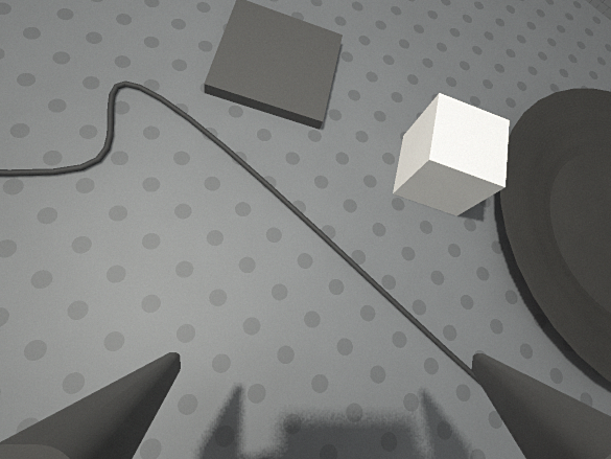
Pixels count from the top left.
Looking at the surface at (247, 300) and the plate at (584, 224), the one further back is the plate at (584, 224).
Depth-wise, of the block at (452, 156) and the tile at (275, 64), the nearer is the block.
The actual distance between the block at (452, 156) and the plate at (584, 224) is close to 15.0 centimetres.
